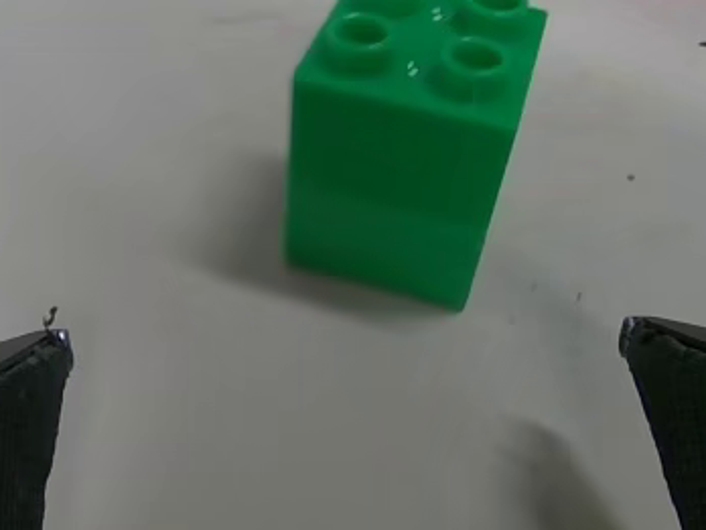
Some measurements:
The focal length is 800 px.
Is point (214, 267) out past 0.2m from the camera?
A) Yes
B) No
B
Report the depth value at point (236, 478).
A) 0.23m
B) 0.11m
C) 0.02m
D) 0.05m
B
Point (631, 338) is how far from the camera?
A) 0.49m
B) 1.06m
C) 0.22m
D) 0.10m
D
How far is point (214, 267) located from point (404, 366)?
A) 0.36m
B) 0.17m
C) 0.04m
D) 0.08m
C
